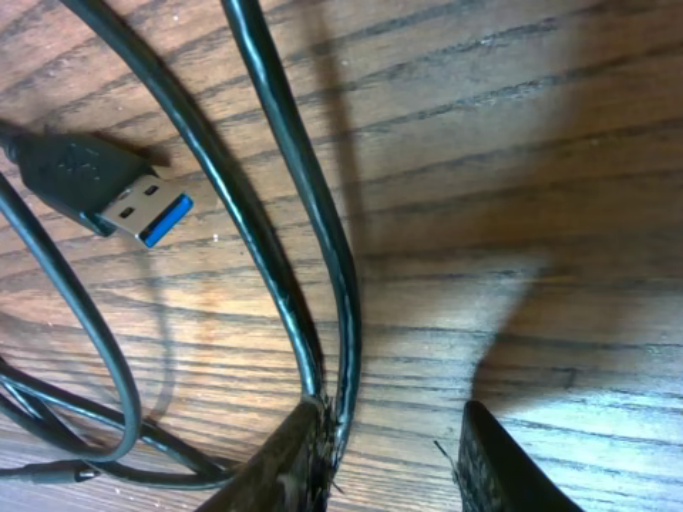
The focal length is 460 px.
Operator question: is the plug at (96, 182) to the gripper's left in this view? Yes
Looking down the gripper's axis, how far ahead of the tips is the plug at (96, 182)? About 0.019 metres, forward only.
